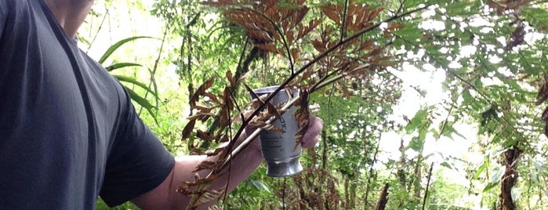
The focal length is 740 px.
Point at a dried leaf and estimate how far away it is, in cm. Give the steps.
Position in the image: (302, 116)
Edge pixels: (294, 149), (304, 88)
Span in the image = sqrt((304 - 294)^2 + (149 - 88)^2) = 62 px
Real span: about 10.4 cm
Distance from the camera = focal length * real span / span in the image = 740 * 10.4 / 62 = 124.1 cm
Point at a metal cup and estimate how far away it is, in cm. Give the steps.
Position in the image: (282, 140)
Edge pixels: (277, 86), (284, 176)
Span in the image = sqrt((284 - 277)^2 + (176 - 86)^2) = 90 px
Real span: about 18.0 cm
Distance from the camera = focal length * real span / span in the image = 740 * 18.0 / 90 = 148.0 cm
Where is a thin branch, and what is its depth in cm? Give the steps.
Position in the image: (295, 75)
Edge pixels: (210, 174), (430, 5)
Span in the image = sqrt((430 - 210)^2 + (174 - 5)^2) = 277 px
Real span: about 49.7 cm
Distance from the camera = focal length * real span / span in the image = 740 * 49.7 / 277 = 132.8 cm
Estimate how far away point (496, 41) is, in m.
1.377
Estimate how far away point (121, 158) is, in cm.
180.3
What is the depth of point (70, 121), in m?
1.348
